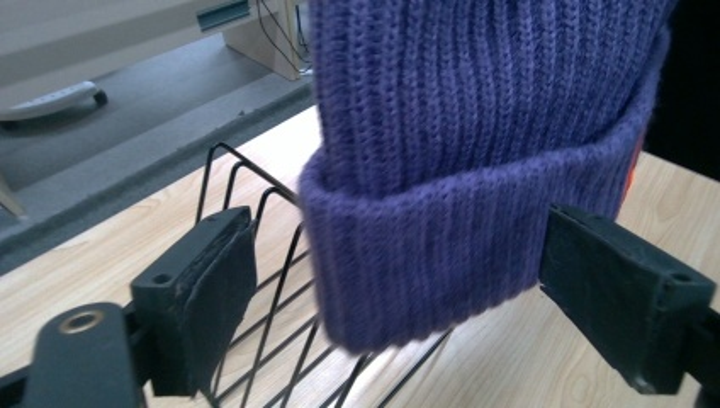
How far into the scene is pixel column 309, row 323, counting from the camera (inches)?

13.3 in.

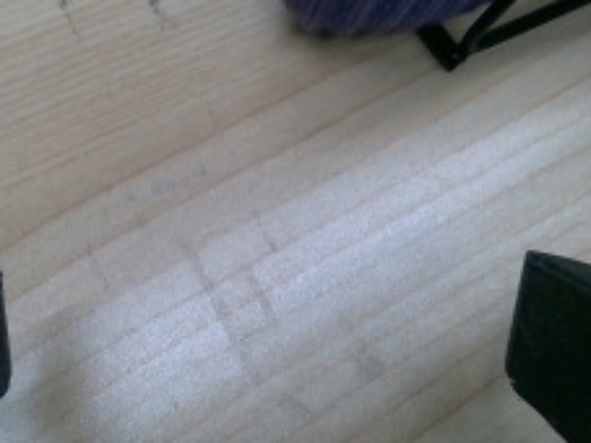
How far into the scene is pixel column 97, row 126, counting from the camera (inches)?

5.0 in.

